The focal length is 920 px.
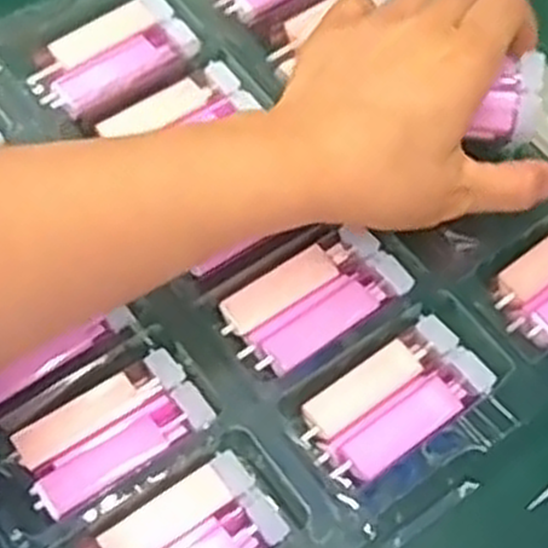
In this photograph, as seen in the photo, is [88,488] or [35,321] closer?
[35,321]

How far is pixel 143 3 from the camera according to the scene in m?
0.451

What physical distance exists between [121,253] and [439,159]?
0.120m

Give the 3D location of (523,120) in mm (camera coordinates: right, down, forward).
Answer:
(102, -62, 378)

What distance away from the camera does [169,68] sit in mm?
434

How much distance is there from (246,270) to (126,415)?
0.254 ft

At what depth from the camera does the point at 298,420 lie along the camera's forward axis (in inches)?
14.05

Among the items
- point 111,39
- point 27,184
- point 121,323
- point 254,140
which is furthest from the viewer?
point 111,39

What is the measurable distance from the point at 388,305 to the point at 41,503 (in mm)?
152

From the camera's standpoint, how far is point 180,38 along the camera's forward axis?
443mm

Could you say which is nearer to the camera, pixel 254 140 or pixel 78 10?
pixel 254 140

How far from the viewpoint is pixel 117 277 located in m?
0.310

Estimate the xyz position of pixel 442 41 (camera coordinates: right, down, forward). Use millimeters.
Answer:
(62, -84, 345)

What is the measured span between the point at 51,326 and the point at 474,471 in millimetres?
167

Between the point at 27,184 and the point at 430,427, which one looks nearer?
the point at 27,184

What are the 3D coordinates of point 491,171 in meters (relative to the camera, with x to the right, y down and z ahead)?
(0.084, -0.039, 0.356)

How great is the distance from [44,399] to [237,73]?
0.178 meters

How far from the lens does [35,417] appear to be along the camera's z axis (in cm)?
34.7

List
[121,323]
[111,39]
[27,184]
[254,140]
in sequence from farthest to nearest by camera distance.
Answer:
[111,39], [121,323], [254,140], [27,184]

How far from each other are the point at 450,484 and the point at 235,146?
0.150m

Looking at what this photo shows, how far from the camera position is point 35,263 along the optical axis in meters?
0.289

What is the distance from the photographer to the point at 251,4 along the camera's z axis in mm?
460

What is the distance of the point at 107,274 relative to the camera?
30.6 centimetres
